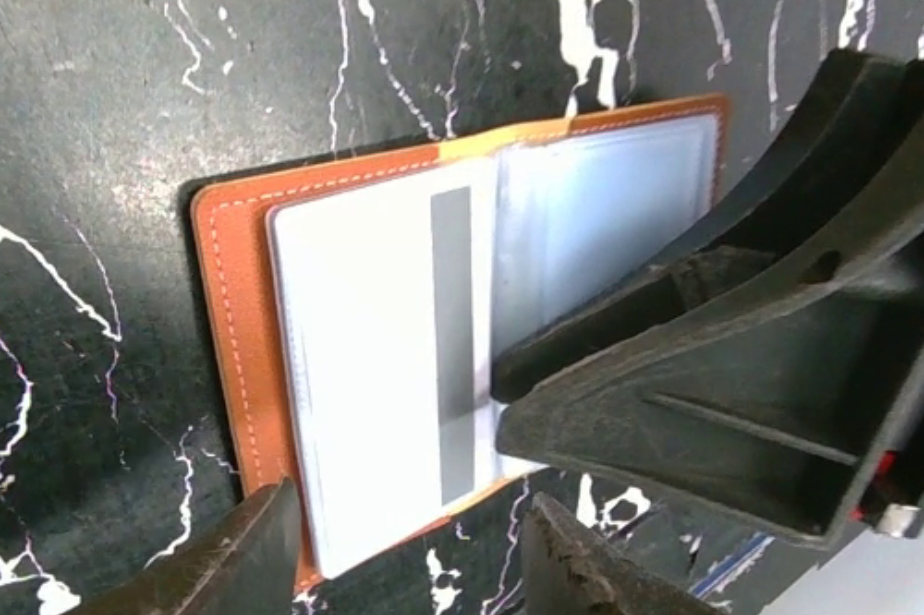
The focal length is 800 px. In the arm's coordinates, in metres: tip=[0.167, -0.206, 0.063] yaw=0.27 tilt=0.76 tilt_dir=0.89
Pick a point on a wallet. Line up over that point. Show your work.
Wallet: at (394, 259)
Going straight down, the gripper lands at: (292, 415)
Gap right in the picture ≈ 0.027 m
Gap up in the picture ≈ 0.031 m
Picture right, in the arm's axes = (cos(yaw), sin(yaw)) = (cos(0.27), sin(0.27)) = (0.964, 0.267)
Picture up, in the arm's axes = (-sin(yaw), cos(yaw)) = (-0.267, 0.964)
Move = gap right × picture right + gap up × picture up = 0.027 × (0.964, 0.267) + 0.031 × (-0.267, 0.964) = (0.018, 0.037) m
Goal = tip + move = (0.167, -0.206) + (0.018, 0.037) = (0.185, -0.169) m
Length of the move = √(0.018² + 0.037²) = 0.041 m
Lined up before the move (within 0.02 m)? 0.041 ≥ 0.02, so no
